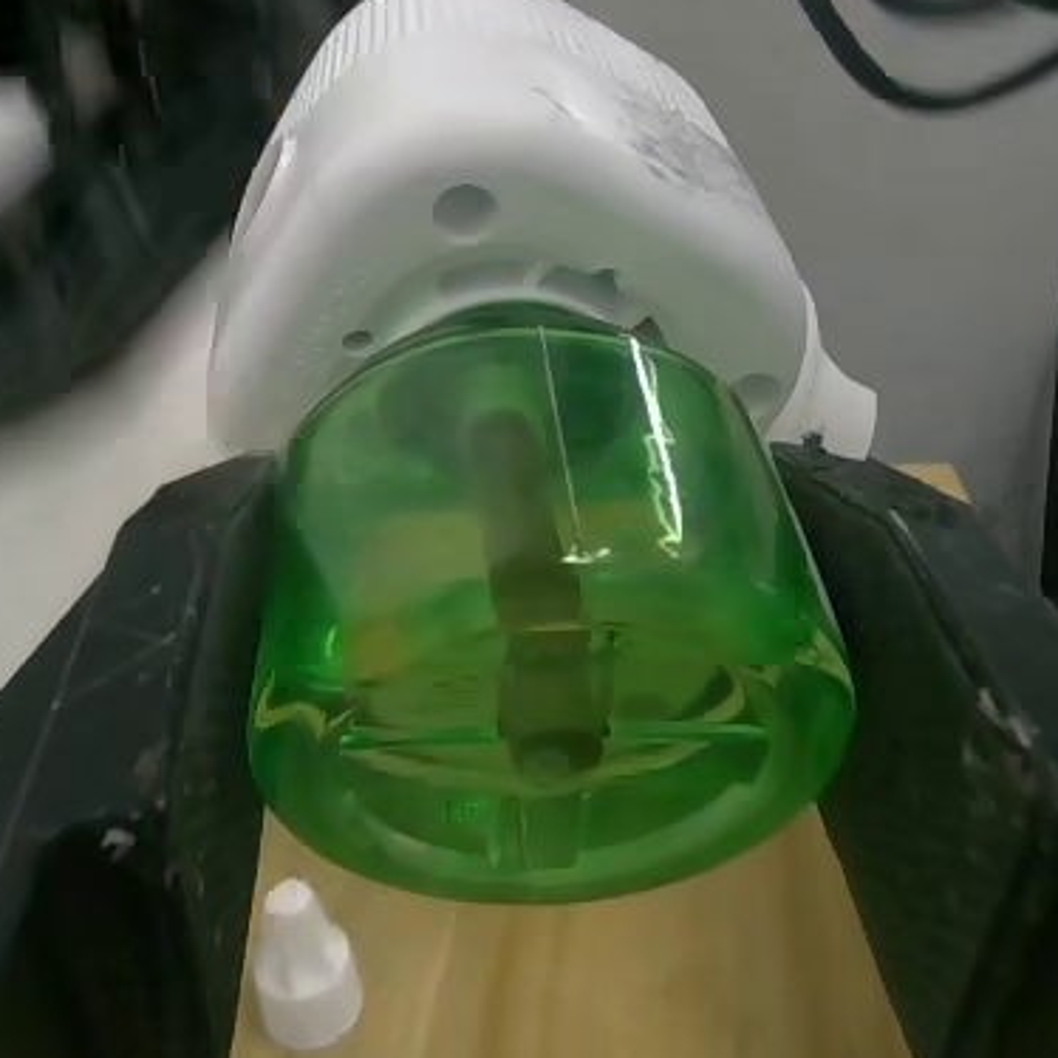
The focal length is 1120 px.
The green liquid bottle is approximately 40 millimeters in width.
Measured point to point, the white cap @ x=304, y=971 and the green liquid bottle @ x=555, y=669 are 242 millimeters apart.
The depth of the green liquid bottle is 72 millimeters.
